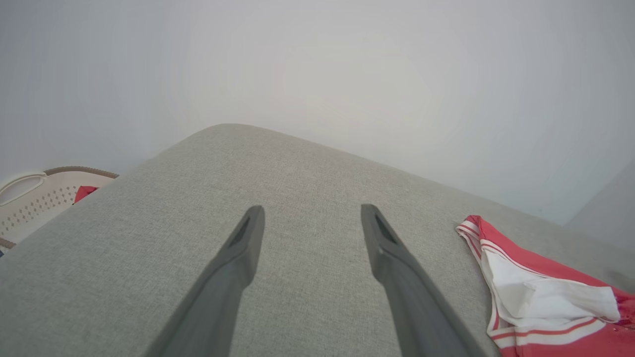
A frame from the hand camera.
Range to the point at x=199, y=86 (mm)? 695
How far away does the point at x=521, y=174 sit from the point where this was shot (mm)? 665
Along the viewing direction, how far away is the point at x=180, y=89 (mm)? 706
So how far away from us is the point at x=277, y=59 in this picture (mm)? 622
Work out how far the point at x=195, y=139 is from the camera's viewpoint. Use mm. 446
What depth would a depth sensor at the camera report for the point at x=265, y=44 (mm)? 609
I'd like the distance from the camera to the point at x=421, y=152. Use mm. 681
